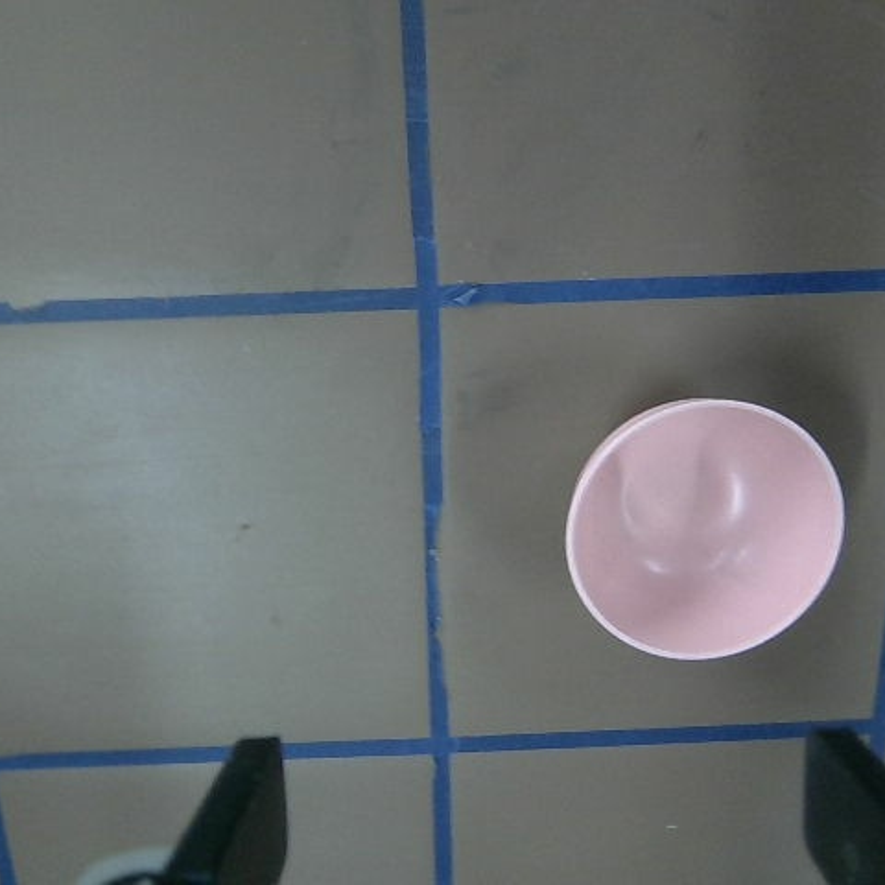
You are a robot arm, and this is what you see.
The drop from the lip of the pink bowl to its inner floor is 2.0 inches.
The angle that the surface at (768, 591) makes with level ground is 68°.
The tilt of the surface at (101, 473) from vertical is 90°.
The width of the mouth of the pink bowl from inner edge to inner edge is 4.5 inches.
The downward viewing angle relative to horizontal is 74°.
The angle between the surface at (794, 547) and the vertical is 23°.
